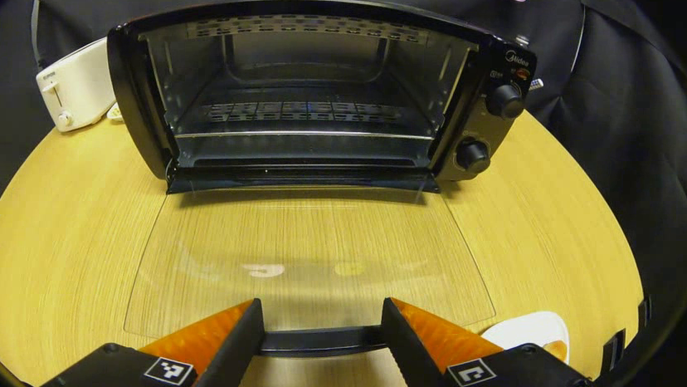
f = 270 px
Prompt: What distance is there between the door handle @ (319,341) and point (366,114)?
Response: 24.6 centimeters.

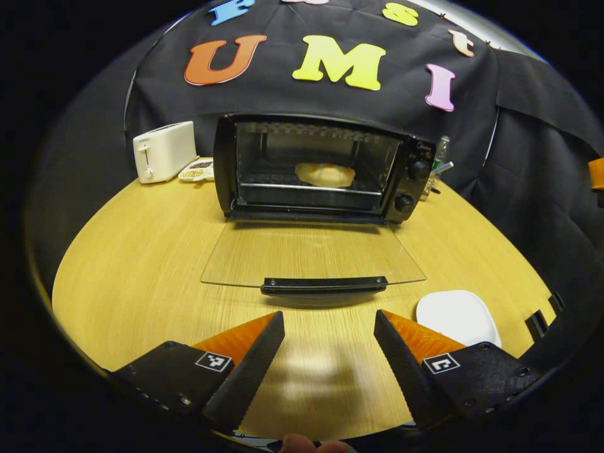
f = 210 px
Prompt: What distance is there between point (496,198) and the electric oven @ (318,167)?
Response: 93.5 centimeters.

